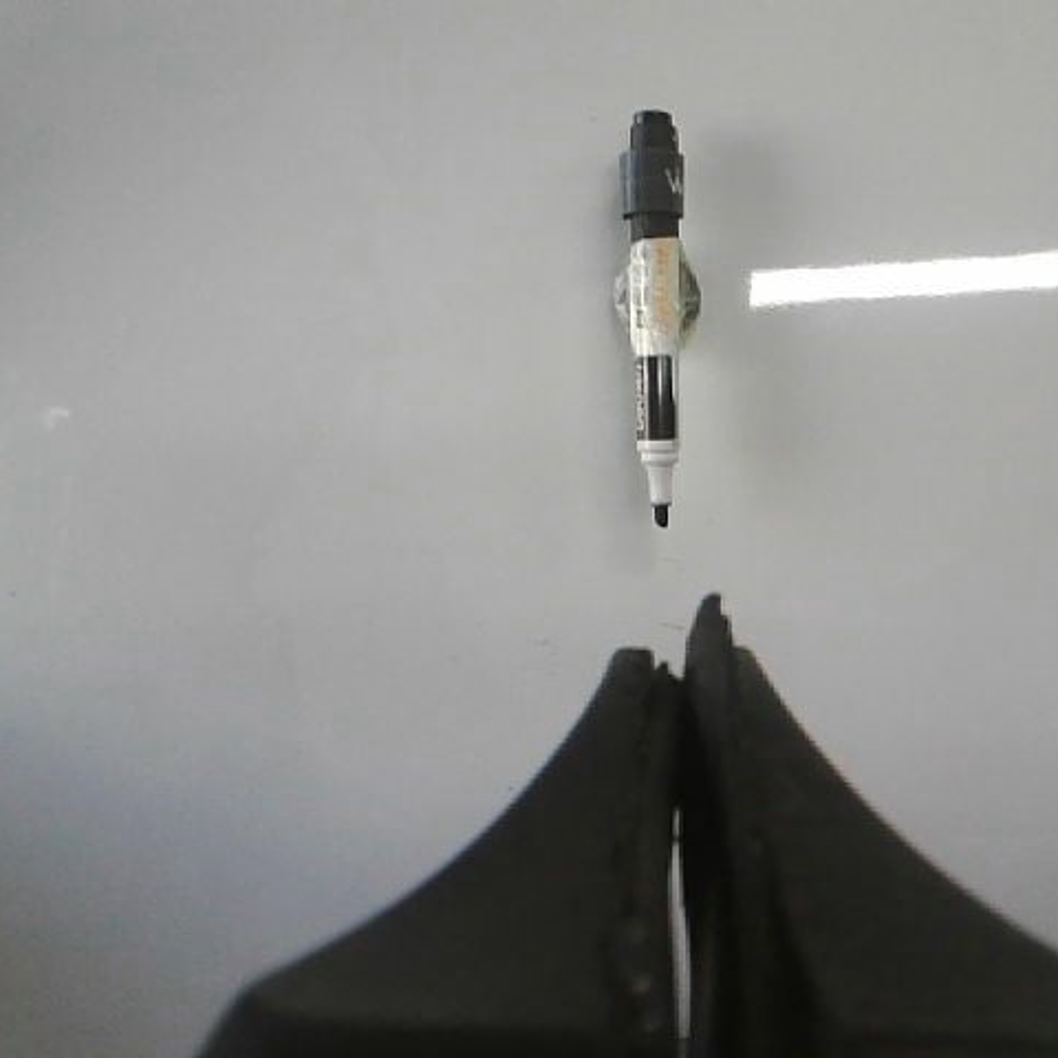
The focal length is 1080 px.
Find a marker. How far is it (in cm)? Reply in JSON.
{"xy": [657, 296], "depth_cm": 35.2}
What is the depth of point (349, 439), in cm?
38.2
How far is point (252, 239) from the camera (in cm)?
37.4
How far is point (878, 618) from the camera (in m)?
0.391
